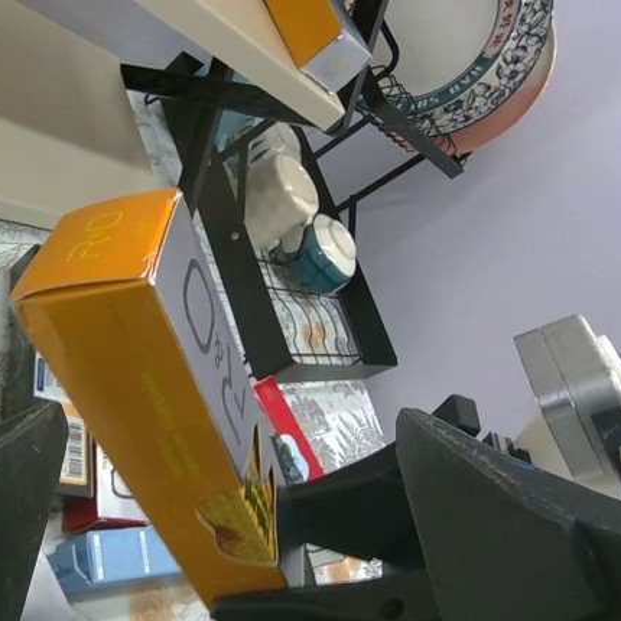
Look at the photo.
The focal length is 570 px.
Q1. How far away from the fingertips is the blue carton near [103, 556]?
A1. 0.248 meters from the fingertips.

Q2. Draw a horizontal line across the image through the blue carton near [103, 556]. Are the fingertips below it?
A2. No.

